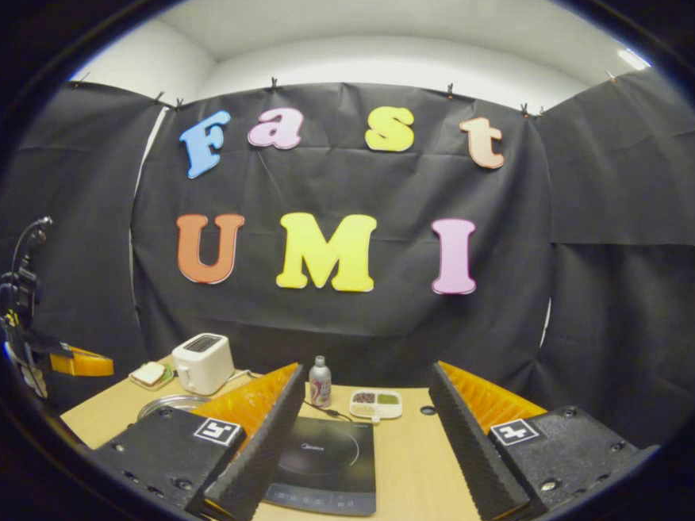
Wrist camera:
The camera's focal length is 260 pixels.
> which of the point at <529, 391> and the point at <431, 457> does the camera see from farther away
It's the point at <529, 391>.
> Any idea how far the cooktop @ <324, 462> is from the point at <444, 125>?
roughly 126.1 cm
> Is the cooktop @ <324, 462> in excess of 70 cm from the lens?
No.
